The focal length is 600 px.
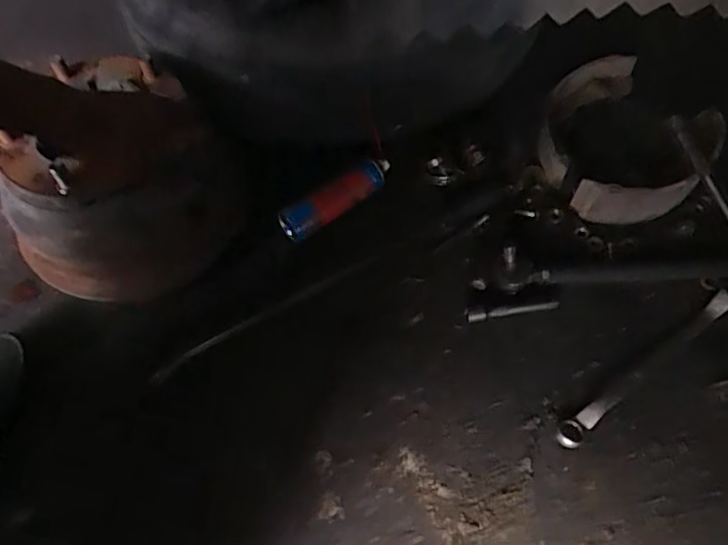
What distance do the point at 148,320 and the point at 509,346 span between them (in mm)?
471

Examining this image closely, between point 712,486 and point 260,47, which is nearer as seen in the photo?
point 712,486

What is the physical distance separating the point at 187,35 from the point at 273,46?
0.124 meters

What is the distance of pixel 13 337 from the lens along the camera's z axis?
0.742 meters

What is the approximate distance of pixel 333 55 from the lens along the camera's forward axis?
2.720ft

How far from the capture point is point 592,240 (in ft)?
2.788

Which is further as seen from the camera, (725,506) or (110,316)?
(110,316)

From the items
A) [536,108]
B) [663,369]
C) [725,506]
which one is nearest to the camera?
[725,506]

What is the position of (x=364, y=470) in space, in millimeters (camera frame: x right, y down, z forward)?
(0, 229, 697)

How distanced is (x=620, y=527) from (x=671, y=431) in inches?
5.16

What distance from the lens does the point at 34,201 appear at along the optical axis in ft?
2.303

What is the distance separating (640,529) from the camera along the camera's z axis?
654 mm

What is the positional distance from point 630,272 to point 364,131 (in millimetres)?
428

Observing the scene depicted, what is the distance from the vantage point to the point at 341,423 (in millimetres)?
739

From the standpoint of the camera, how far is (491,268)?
813 mm

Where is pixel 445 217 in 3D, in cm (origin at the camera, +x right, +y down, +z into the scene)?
(11.7, -7.9, 86.5)

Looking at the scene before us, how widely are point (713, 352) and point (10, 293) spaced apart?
92.6cm

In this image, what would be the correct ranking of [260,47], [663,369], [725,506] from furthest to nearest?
[260,47], [663,369], [725,506]

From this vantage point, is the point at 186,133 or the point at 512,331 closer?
the point at 186,133

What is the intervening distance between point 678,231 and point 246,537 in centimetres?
69.8

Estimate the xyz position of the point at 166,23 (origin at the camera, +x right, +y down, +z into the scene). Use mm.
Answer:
(-281, -355, 856)

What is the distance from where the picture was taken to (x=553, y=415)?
0.719 metres

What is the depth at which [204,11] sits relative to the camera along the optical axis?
2.710 ft
